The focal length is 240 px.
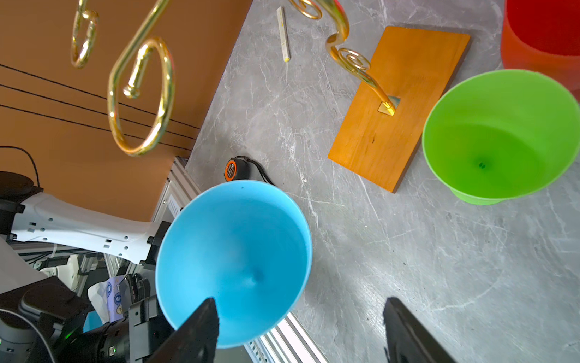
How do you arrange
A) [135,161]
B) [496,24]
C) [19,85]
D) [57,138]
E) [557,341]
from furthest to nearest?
[135,161]
[57,138]
[19,85]
[496,24]
[557,341]

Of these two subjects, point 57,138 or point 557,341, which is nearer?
point 557,341

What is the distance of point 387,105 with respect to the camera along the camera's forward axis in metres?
0.333

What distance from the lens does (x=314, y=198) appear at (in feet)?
1.407

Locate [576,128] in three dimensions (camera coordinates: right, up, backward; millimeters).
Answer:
(168, 29, -131)

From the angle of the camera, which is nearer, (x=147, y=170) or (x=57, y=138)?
(x=57, y=138)

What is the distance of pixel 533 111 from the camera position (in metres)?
0.166

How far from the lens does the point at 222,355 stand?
0.533 metres

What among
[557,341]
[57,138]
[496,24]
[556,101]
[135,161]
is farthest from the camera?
[135,161]

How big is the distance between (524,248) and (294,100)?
0.406 metres

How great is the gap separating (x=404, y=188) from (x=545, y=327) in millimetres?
191

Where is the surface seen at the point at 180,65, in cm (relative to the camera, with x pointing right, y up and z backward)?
(-29.2, 29.0, -64.0)

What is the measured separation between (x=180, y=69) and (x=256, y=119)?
0.911 ft

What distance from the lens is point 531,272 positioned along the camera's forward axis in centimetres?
24.7

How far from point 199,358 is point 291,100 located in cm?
46.0

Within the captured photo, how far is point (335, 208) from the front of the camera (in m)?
0.401

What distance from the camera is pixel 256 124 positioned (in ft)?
1.794

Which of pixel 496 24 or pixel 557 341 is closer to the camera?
pixel 557 341

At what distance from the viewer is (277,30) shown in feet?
1.762

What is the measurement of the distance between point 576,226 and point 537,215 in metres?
0.029

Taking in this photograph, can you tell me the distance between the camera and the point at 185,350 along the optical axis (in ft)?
0.238

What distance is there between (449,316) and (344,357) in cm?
16.7

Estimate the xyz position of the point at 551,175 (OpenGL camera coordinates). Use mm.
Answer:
(161, 4, -138)
